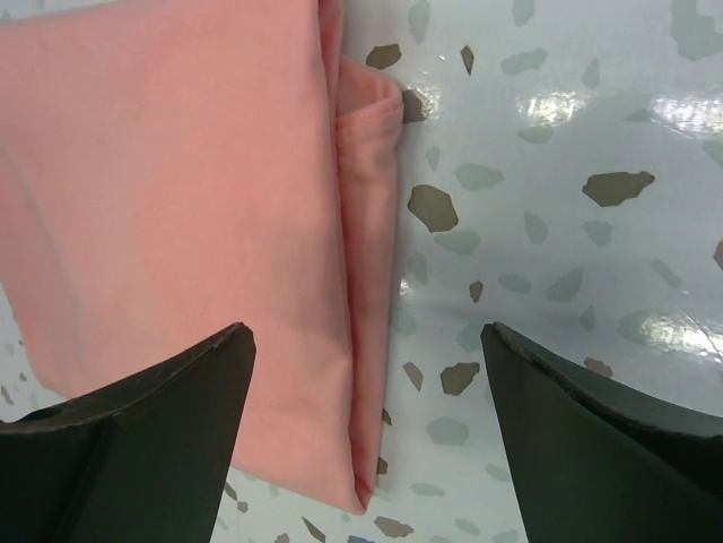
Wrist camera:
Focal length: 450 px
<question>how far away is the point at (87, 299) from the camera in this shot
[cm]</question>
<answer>23.6 cm</answer>
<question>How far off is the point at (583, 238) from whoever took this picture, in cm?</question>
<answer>15.0 cm</answer>
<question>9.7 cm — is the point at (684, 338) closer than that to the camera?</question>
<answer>no</answer>
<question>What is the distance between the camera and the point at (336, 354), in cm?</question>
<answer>18.1 cm</answer>
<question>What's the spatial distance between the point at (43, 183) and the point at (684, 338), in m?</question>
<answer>0.290 m</answer>
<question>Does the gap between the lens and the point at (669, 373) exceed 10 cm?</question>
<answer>yes</answer>
